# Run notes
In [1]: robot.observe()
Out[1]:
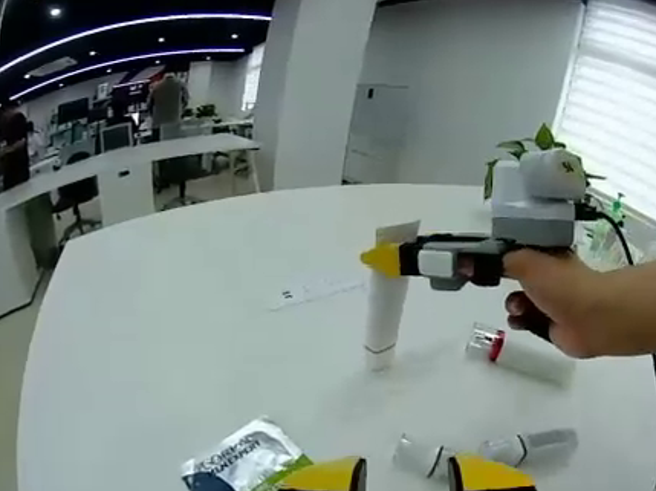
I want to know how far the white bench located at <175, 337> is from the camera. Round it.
about 0.40m
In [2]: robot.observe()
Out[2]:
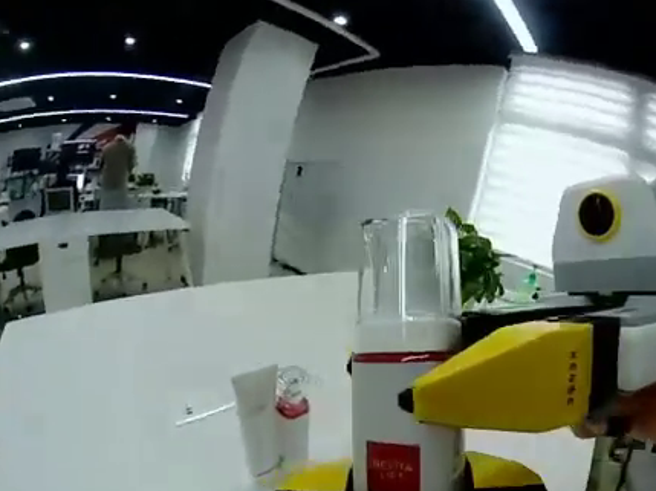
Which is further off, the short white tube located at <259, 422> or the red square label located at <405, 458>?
the short white tube
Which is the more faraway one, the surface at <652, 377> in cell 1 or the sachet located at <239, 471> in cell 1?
the surface at <652, 377> in cell 1
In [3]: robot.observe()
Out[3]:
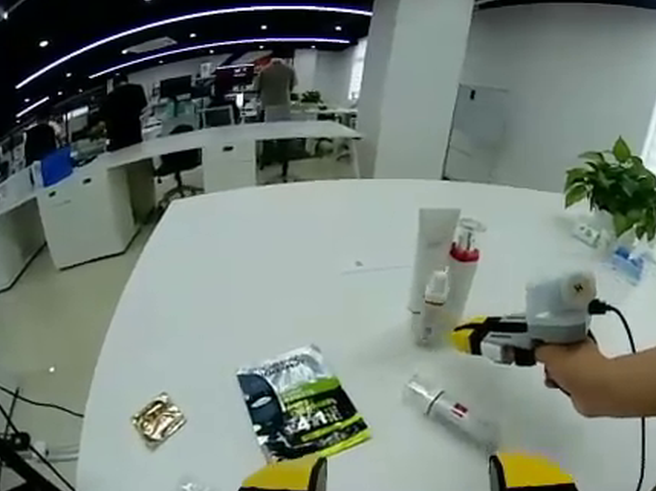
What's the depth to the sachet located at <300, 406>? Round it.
about 0.33m
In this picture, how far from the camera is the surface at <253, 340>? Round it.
about 0.43m
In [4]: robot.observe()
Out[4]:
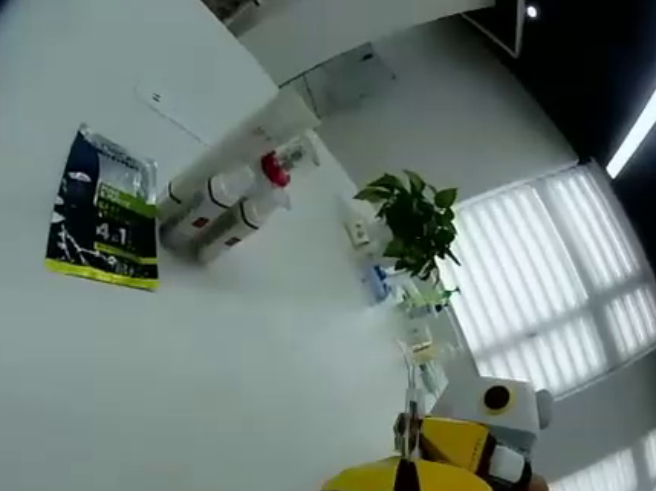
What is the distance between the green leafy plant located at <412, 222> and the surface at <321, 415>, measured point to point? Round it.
about 0.71m
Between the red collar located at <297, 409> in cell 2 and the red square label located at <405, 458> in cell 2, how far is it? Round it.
about 0.31m
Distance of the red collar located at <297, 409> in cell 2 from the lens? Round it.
about 0.34m
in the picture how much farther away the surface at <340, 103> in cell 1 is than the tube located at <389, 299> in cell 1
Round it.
about 2.25m
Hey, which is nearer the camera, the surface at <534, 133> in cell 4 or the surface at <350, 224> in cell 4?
the surface at <350, 224> in cell 4
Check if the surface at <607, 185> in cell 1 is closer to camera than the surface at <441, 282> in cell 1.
nope
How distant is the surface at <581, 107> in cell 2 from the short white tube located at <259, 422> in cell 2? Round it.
about 2.63m
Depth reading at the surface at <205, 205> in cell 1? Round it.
about 0.89m
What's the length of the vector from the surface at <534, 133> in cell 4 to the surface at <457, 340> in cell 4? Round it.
about 1.92m
